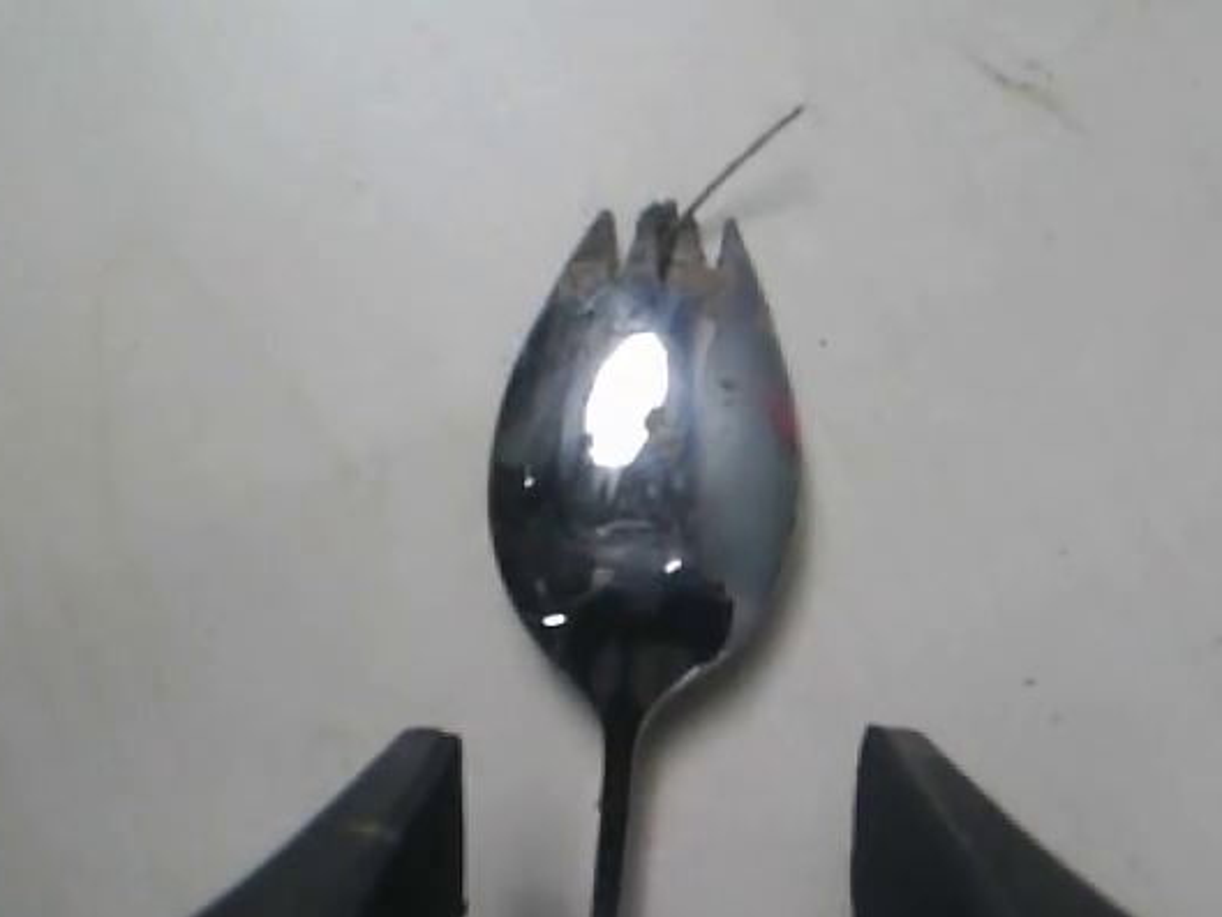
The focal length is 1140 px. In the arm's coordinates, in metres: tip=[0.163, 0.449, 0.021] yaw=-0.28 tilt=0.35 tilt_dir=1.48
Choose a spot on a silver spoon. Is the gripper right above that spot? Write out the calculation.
Silver spoon: at (636, 495)
Going straight down, the gripper lands at: (674, 742)
Error right in the image ≈ -0.004 m
Error up in the image ≈ 0.033 m
Image right, in the arm's axes = (cos(yaw), sin(yaw)) = (cos(-0.28), sin(-0.28)) = (0.961, -0.276)
Image up, in the arm's axes = (-sin(yaw), cos(yaw)) = (0.276, 0.961)
Move = error right * image right + error up * image up = -0.004 * (0.961, -0.276) + 0.033 * (0.276, 0.961) = (0.005, 0.033) m
Target = tip + move = (0.163, 0.449) + (0.005, 0.033) = (0.168, 0.482) m
Distance to move = sqrt(0.005^2 + 0.033^2) = 0.033 m
Lined up (within 0.02 m)? 0.033 >= 0.02, so no
